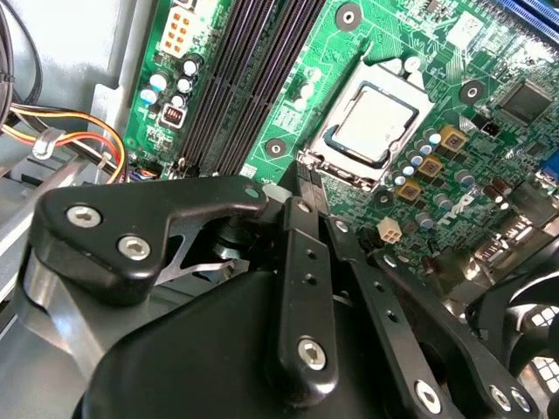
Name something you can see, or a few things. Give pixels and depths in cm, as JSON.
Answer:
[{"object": "green motherboard", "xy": [437, 52], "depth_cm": 16.5}, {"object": "cpu", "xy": [375, 121], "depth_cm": 18.0}]

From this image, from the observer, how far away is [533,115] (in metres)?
0.18

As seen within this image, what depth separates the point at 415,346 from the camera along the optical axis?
79 mm

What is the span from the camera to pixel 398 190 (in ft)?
0.67

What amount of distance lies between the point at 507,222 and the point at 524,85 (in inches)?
3.50

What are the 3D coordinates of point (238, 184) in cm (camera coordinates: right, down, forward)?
(-1.3, -0.8, 11.5)

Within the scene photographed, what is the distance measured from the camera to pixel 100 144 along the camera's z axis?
193mm

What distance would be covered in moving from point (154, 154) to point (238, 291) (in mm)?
147

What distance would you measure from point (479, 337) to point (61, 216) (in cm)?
20.3

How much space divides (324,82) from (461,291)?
0.16 metres

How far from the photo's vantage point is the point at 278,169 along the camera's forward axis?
20.6cm

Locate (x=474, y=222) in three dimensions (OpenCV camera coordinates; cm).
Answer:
(12.9, 0.9, 22.5)

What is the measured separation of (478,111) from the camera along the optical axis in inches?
7.16

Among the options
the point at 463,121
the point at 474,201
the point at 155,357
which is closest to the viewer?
the point at 155,357

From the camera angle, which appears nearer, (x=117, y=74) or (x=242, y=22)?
(x=242, y=22)

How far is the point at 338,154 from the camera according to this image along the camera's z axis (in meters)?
0.19

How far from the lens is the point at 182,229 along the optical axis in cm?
9.1
